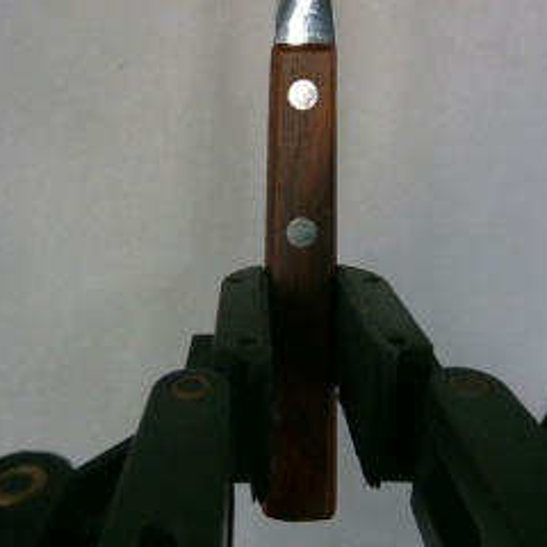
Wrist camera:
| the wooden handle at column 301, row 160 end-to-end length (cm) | 8.4 |
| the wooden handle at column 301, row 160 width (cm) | 1.0 |
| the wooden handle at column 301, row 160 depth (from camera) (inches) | 3.4 |
